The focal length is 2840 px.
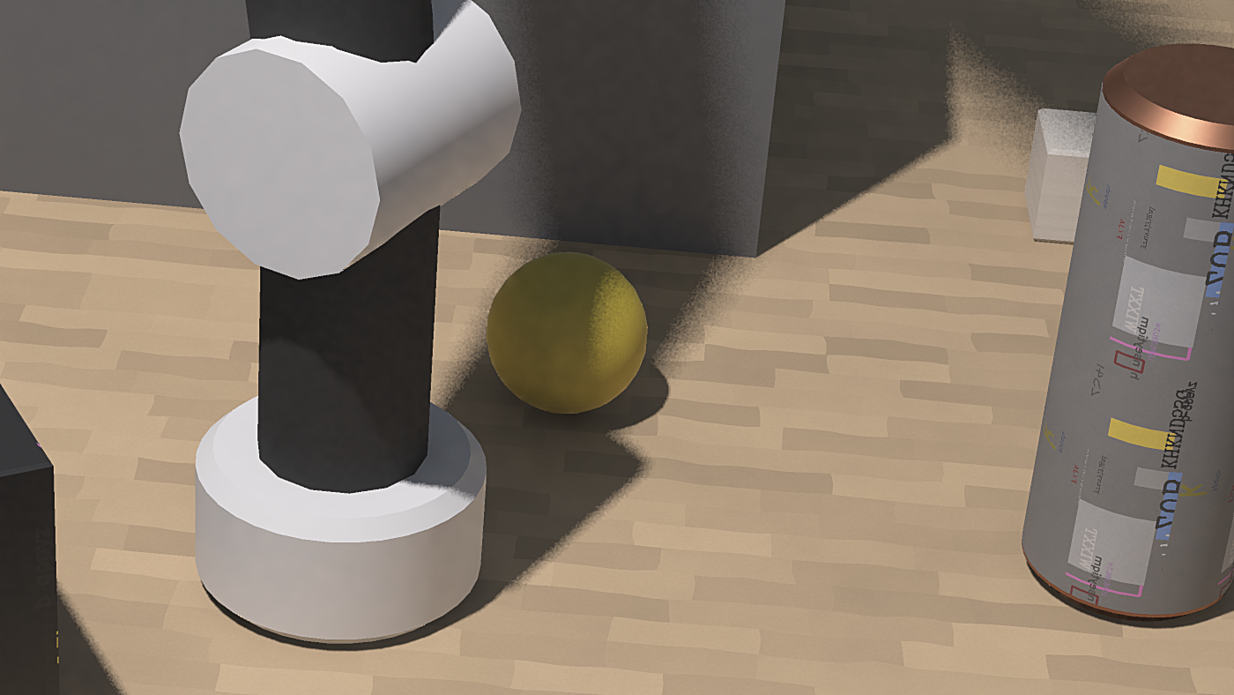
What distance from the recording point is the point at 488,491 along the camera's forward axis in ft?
2.369

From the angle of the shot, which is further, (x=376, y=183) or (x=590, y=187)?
(x=590, y=187)

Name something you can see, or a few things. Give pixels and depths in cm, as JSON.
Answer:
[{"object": "ball", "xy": [567, 332], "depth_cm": 73.1}]

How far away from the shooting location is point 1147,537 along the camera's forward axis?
26.67 inches

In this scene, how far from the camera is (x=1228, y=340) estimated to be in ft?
2.136

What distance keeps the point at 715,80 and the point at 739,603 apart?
0.189 meters

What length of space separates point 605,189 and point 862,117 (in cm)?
13.5

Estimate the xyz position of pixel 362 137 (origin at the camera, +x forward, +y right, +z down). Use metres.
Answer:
(0.590, -0.053, -0.044)

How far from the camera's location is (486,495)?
0.721 meters

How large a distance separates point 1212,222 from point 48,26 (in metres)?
0.354

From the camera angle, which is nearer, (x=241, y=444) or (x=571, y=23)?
(x=241, y=444)

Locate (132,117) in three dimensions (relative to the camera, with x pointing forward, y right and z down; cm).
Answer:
(83.0, -14.2, -6.7)

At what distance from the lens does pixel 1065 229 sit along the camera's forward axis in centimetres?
86.5

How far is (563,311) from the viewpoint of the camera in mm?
732

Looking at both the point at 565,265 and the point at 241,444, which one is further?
the point at 565,265

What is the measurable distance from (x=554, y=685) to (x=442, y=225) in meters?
0.225

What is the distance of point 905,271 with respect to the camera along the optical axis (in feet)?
2.770

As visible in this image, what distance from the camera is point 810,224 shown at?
86.6 centimetres
